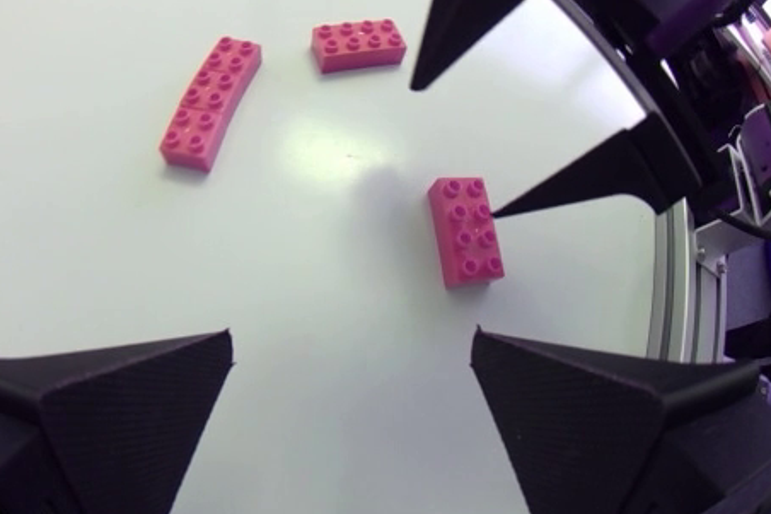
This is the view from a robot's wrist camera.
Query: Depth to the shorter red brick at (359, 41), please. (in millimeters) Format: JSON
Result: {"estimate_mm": 243}
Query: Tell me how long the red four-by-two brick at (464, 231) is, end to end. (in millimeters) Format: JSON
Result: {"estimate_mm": 62}
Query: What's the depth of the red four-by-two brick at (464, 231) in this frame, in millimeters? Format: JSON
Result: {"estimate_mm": 211}
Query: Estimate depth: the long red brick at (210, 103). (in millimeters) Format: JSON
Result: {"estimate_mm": 214}
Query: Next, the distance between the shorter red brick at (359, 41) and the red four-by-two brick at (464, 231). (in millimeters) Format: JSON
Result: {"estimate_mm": 147}
